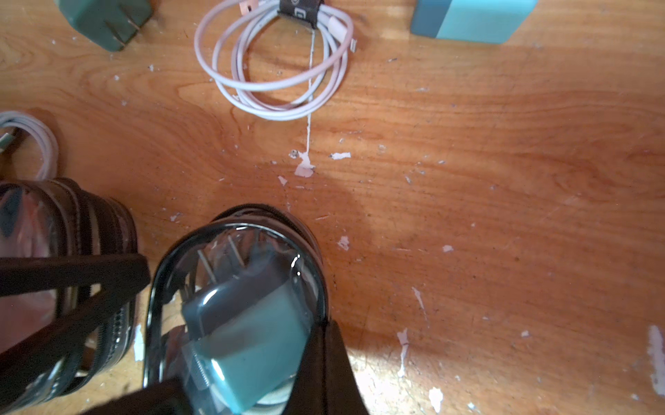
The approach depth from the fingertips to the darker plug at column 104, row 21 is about 10.8 centimeters.
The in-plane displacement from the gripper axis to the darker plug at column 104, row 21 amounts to 13.6 centimeters to the left and 11.7 centimeters up.
